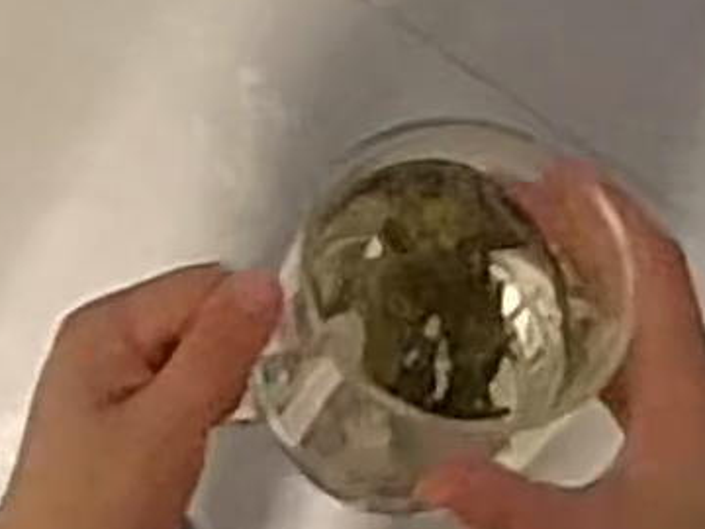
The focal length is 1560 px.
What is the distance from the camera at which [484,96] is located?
1.654 m

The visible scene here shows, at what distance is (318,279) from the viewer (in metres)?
0.482

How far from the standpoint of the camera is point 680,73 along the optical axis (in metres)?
1.848

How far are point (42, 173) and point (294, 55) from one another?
29.5 centimetres

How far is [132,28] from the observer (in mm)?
1612

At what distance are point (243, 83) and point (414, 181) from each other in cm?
118.5

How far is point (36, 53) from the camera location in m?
1.581

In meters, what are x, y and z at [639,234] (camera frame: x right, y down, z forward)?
(0.078, -0.009, 0.447)

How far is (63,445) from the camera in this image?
422 millimetres

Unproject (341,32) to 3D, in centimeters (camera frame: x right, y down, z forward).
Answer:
(-1.1, -24.4, 164.5)

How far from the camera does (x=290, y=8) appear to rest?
164.4cm

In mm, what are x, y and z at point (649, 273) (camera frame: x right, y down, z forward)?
(80, 2, 446)

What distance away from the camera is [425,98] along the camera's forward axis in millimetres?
1648

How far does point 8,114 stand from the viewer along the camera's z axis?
1582 millimetres
